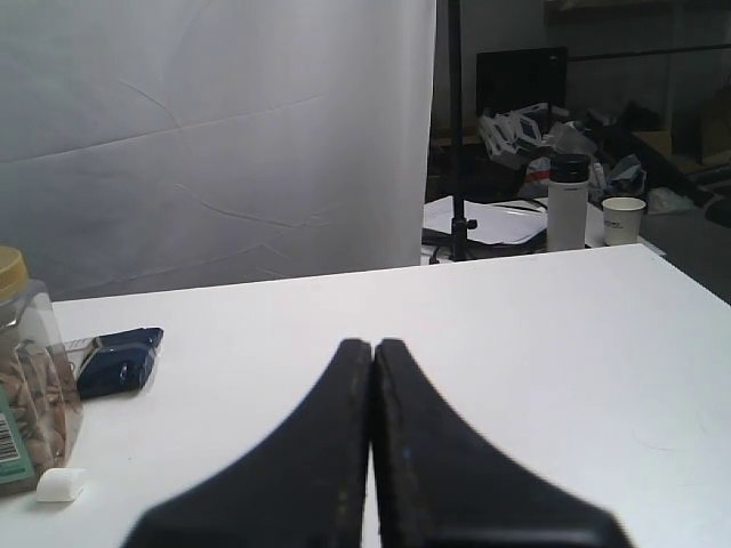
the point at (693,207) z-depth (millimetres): 3076
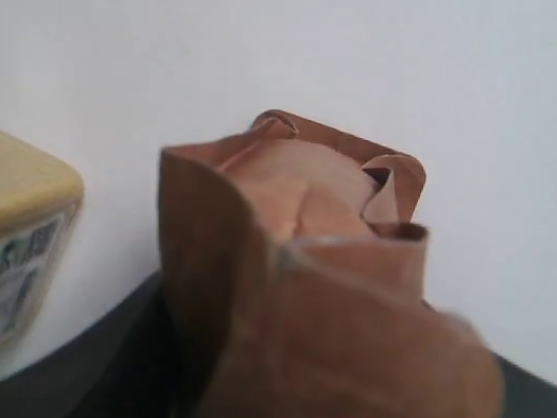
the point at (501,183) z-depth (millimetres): 198
